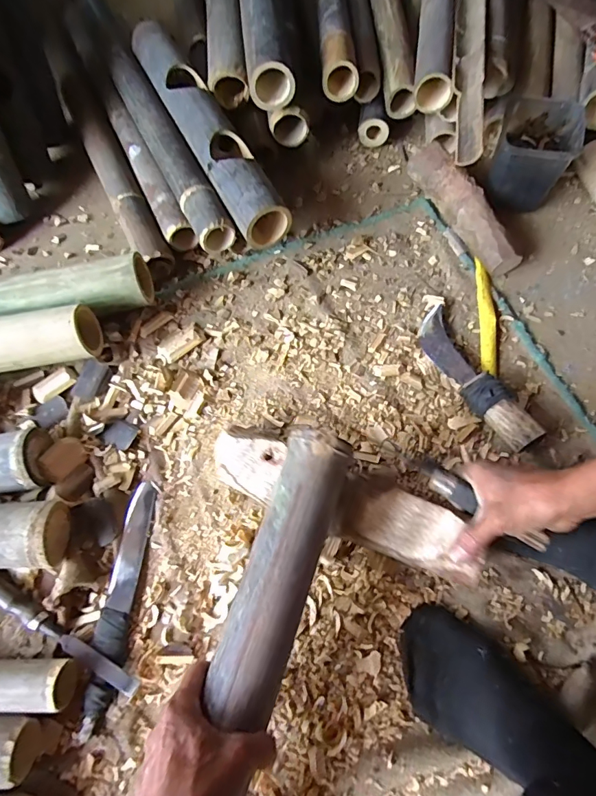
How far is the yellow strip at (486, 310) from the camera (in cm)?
66.0
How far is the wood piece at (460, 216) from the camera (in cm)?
70.5
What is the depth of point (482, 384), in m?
0.593
